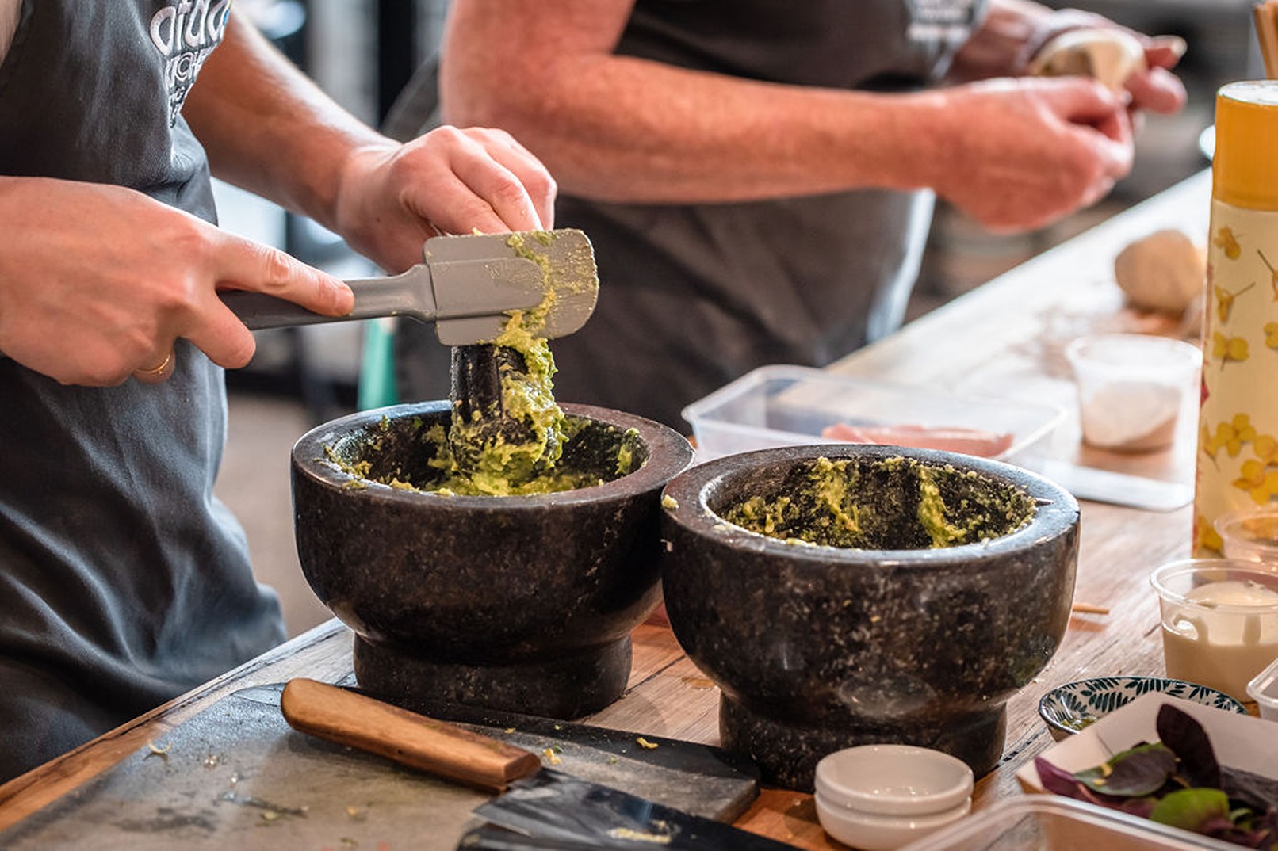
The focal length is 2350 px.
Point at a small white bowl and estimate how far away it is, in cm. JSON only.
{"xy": [893, 780], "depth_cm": 108.7}
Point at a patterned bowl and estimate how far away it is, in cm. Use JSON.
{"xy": [1116, 696], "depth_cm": 116.4}
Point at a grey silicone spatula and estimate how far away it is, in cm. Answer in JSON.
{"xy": [463, 288], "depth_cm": 119.0}
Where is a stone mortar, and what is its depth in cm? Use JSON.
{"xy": [862, 617], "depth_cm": 105.8}
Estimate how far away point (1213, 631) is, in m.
1.21
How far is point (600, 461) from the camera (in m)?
1.26
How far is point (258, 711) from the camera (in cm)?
114.9
